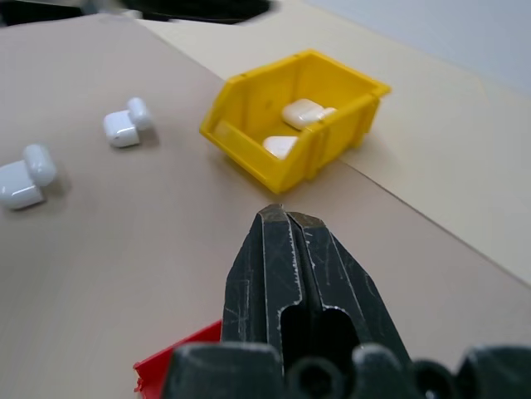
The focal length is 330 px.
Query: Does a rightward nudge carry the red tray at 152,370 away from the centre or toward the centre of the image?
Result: Toward the centre
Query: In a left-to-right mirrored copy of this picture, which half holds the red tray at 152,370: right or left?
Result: Right
